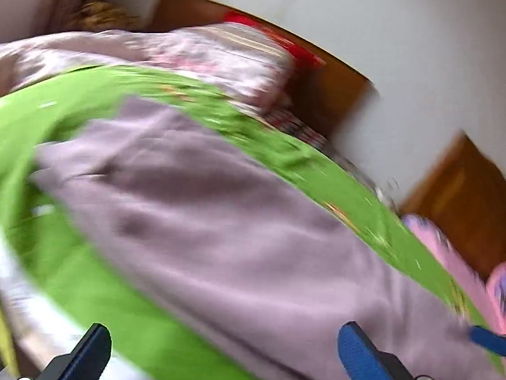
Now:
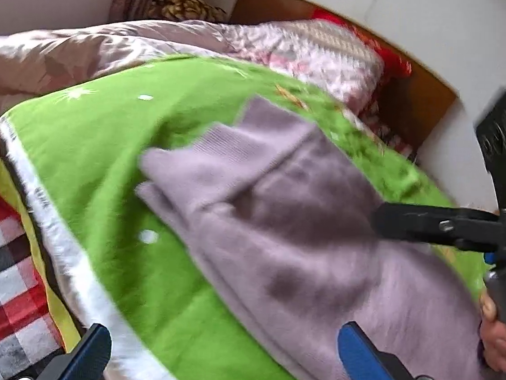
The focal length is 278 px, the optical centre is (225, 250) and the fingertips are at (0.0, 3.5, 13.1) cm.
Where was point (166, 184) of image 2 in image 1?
[53, 167]
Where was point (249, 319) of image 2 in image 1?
[114, 258]
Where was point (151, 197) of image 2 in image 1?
[42, 180]
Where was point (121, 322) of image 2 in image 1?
[22, 271]
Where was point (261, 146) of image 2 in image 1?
[127, 130]
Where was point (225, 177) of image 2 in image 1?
[96, 156]
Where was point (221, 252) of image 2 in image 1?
[90, 210]
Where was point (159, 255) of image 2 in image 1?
[49, 222]
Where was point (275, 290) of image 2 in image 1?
[136, 235]
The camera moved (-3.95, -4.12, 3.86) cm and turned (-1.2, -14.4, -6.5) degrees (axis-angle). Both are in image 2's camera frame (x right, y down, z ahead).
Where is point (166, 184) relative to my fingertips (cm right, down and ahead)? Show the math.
In image 1: (53, 167)
Lens distortion: too large to triangulate
Depth by eye ~ 16.7 cm
Right of the camera ~ -3.7 cm
Down from the camera ~ -4.1 cm
Offset = (right, down, depth) - fingertips = (-3.7, -4.1, 16.7) - (0.0, 3.5, 13.1) = (-3.7, -7.6, 3.6) cm
Between the fingers? no
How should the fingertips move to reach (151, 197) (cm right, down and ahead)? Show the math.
In image 1: (42, 180)
Lens distortion: too large to triangulate
Depth by eye ~ 17.9 cm
Right of the camera ~ -5.0 cm
Down from the camera ~ -3.5 cm
Offset = (right, down, depth) - fingertips = (-5.0, -3.5, 17.9) - (0.0, 3.5, 13.1) = (-5.0, -7.0, 4.8) cm
Between the fingers? no
